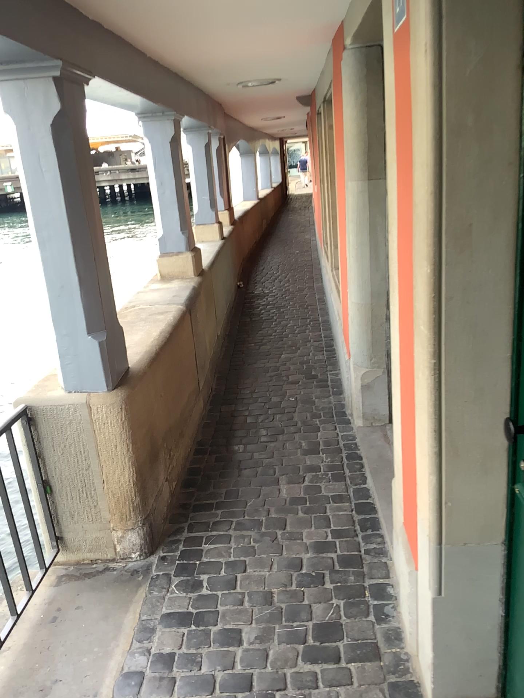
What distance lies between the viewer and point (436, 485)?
1430 mm

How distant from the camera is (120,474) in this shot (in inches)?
92.0

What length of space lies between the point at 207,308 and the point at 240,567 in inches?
88.4

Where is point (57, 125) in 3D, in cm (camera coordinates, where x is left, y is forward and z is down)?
(68, 193, -72)

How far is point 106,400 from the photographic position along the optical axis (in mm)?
2217

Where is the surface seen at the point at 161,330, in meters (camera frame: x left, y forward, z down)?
(0.50, 2.89, -0.06)

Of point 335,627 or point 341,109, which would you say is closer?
point 335,627

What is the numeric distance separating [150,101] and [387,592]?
8.51ft

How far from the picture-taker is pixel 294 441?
10.7 feet

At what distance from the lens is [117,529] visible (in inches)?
94.8

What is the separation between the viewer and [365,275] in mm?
3014

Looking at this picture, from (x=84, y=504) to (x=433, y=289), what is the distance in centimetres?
172

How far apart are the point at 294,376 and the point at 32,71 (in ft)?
9.08

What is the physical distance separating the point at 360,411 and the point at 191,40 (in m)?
2.07

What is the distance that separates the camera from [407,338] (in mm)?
1682

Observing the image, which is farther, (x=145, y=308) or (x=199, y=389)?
(x=199, y=389)

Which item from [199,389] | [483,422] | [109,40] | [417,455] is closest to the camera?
[483,422]

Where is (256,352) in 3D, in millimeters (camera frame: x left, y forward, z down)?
(35, 4758, 85)

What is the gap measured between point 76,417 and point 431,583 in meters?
1.39

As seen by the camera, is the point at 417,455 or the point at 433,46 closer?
the point at 433,46

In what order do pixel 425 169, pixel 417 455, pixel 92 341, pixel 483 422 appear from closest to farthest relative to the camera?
pixel 425 169
pixel 483 422
pixel 417 455
pixel 92 341

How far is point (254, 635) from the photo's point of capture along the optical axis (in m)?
1.96

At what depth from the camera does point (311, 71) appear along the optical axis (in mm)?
4238
